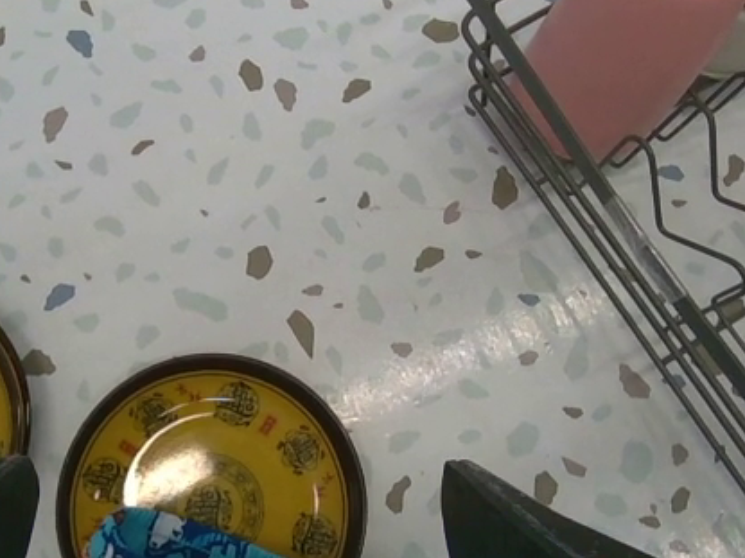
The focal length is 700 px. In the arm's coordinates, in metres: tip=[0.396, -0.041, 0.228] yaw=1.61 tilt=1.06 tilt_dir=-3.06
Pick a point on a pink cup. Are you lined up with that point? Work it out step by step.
Pink cup: pixel (652, 2)
Going straight down, the gripper lands at: (279, 498)
Error right in the image ≈ 0.147 m
Error up in the image ≈ 0.183 m
Image right, in the arm's axes = (cos(yaw), sin(yaw)) = (cos(1.61), sin(1.61)) = (-0.039, 0.999)
Image up, in the arm's axes = (-sin(yaw), cos(yaw)) = (-0.999, -0.039)
Move = error right × image right + error up × image up = 0.147 × (-0.039, 0.999) + 0.183 × (-0.999, -0.039) = (-0.189, 0.140) m
Goal = tip + move = (0.396, -0.041) + (-0.189, 0.140) = (0.207, 0.099) m
Distance to move = √((-0.189)² + 0.140²) = 0.235 m
Lined up (within 0.02 m)? 0.235 ≥ 0.02, so no
